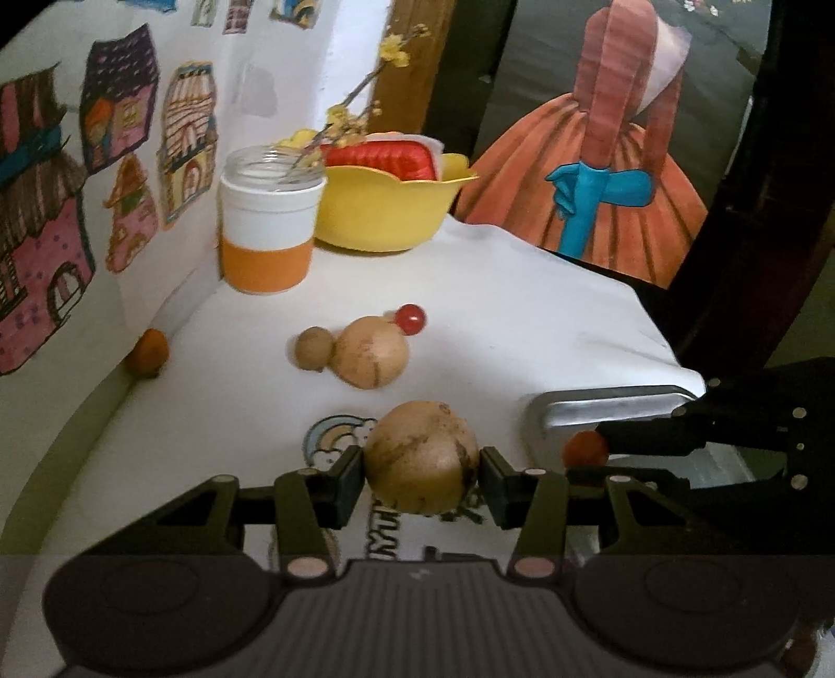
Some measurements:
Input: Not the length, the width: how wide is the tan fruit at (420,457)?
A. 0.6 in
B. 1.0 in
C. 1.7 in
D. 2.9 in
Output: C
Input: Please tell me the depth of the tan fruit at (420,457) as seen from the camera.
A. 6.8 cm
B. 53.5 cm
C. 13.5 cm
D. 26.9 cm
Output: C
